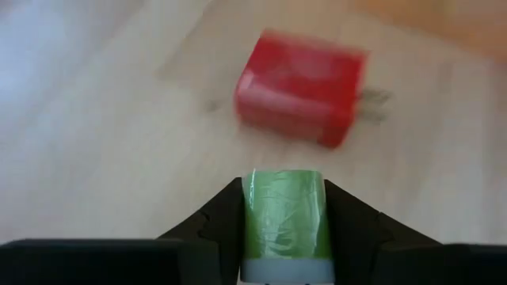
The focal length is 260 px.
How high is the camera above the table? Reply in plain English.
It's 12.3 cm up.

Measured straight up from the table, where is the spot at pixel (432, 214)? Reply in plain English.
It's 0.0 cm up.

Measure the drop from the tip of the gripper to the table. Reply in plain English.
The tips are 1.6 cm up.

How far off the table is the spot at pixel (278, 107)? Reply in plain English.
It's 2.5 cm up.

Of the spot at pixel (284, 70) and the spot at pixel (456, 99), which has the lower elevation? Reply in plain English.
The spot at pixel (456, 99) is lower.

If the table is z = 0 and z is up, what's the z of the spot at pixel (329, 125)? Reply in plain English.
It's 2.0 cm up.

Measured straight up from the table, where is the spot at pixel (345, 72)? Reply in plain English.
Its height is 2.7 cm.

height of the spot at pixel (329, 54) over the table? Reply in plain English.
It's 2.7 cm up.

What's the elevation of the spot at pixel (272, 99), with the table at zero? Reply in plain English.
Its height is 2.7 cm.

